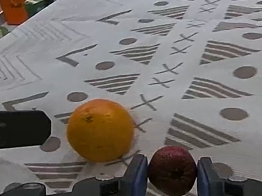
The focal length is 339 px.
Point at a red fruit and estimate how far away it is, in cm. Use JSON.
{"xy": [172, 170], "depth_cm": 12.4}
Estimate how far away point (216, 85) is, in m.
0.250
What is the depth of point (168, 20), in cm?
35.8
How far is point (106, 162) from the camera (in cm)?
21.0
